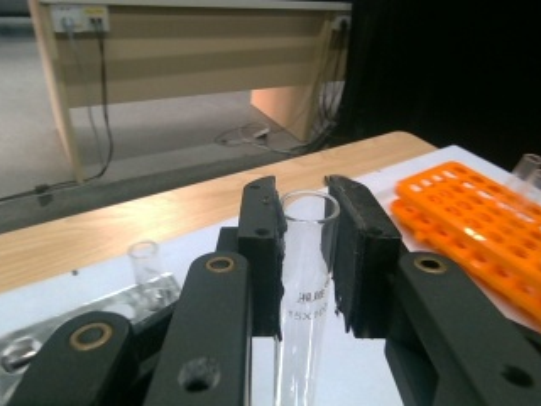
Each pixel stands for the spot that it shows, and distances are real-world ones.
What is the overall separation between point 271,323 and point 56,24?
1.424 metres

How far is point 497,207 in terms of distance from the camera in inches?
15.52

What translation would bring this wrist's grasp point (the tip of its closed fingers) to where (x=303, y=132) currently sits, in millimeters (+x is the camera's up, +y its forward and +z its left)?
(381, 1879, -169)

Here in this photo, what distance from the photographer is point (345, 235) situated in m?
0.089

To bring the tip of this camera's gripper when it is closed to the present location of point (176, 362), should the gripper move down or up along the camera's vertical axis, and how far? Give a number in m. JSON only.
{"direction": "down", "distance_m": 0.020}

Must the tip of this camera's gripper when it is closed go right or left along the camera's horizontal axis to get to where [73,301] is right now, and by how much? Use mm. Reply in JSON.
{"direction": "left", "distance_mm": 166}

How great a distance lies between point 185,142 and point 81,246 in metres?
1.577

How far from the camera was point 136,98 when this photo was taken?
145.7 cm

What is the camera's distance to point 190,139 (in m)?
1.925

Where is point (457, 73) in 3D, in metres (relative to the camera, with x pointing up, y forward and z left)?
(0.431, 1.225, -0.623)

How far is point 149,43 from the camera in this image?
1.363 metres

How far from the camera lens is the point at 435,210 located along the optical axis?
1.244 feet

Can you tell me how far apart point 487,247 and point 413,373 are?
1.054ft

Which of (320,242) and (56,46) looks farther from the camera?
(56,46)

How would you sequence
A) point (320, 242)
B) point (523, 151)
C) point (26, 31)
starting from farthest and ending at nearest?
point (26, 31) > point (523, 151) > point (320, 242)

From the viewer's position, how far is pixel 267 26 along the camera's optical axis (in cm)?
158.0

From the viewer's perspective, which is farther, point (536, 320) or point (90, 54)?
point (90, 54)

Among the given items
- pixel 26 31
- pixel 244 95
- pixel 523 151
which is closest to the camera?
pixel 523 151

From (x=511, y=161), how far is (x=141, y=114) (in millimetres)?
1820

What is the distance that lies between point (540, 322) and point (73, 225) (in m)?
0.465

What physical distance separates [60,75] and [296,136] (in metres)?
1.183

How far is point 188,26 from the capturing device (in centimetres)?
140.3

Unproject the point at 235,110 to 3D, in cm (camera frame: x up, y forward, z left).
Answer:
(57.5, 229.1, 21.7)

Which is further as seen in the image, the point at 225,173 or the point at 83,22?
the point at 225,173

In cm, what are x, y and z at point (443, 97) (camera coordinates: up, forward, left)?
(37.0, 128.9, -60.7)

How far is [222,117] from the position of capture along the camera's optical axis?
2191 millimetres

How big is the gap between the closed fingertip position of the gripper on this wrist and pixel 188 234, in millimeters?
277
